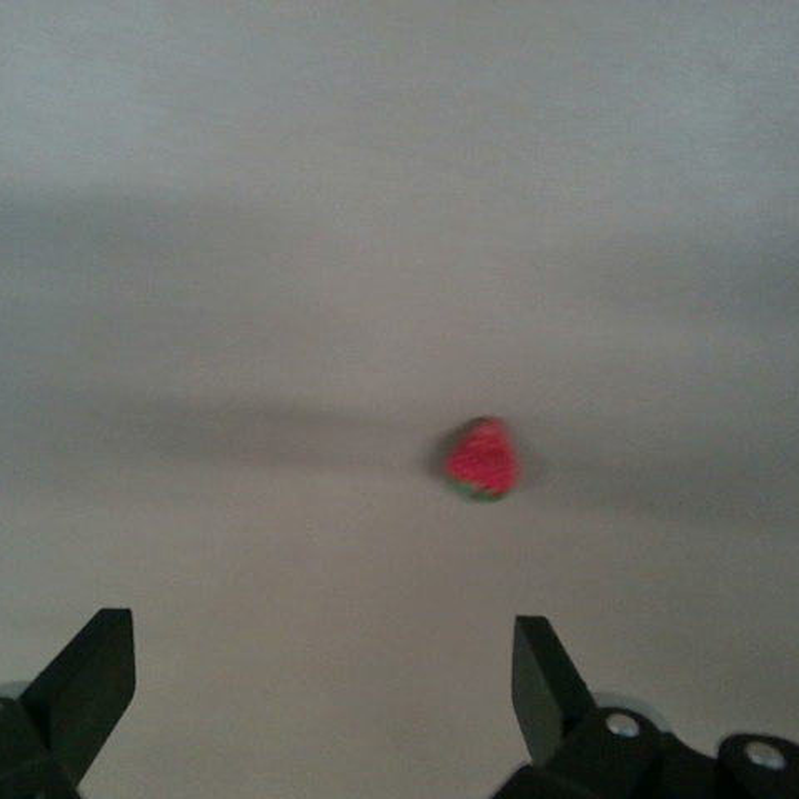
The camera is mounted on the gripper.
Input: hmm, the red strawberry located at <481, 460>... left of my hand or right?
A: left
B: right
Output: B
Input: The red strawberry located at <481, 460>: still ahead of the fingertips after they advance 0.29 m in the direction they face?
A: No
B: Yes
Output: A
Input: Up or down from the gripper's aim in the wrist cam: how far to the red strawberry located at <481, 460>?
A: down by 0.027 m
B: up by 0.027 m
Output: B
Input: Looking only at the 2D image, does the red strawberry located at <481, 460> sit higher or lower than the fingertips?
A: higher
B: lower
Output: A
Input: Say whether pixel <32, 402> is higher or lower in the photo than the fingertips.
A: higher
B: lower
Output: A
